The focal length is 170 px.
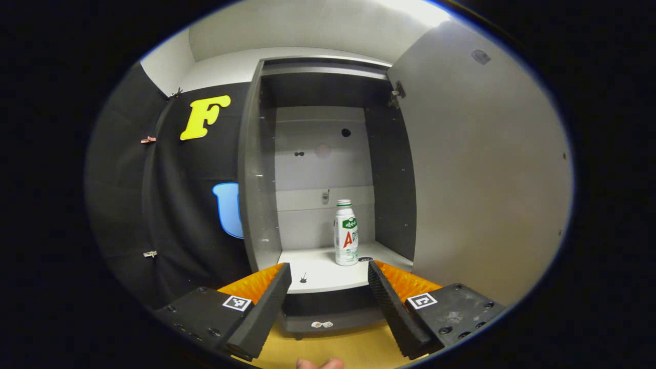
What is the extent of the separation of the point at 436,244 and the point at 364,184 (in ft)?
1.250

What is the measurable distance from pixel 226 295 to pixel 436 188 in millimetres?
333

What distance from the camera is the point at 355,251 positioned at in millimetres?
389

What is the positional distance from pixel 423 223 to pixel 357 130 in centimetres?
46.9

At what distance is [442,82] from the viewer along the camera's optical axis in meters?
0.176

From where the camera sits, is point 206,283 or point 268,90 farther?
point 206,283

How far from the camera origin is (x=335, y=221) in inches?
15.71

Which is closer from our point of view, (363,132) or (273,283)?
(273,283)

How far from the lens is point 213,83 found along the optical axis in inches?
25.44

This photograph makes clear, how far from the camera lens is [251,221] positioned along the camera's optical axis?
257 millimetres

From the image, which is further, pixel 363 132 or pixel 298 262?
pixel 363 132

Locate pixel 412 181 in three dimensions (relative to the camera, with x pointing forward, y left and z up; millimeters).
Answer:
(350, -200, 13)

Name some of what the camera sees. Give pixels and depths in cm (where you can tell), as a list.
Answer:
- white shelf [322, 271]: 36.1 cm
- open grey cabinet [253, 169]: 29.6 cm
- white bottle [346, 232]: 38.1 cm
- open door [486, 169]

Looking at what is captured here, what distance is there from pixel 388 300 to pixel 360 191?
0.517 meters

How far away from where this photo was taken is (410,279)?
0.094 m

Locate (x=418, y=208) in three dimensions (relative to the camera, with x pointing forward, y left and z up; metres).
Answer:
(0.309, -0.194, -0.053)

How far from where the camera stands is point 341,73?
31.7 cm

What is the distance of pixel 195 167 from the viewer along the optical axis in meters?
0.608
